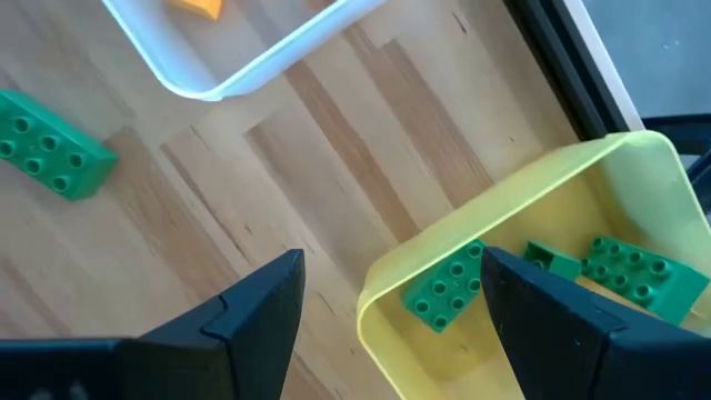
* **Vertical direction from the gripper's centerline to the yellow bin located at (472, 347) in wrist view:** down
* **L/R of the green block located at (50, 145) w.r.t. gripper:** left
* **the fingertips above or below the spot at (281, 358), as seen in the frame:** above
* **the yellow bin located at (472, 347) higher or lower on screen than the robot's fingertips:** lower
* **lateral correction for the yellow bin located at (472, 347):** right
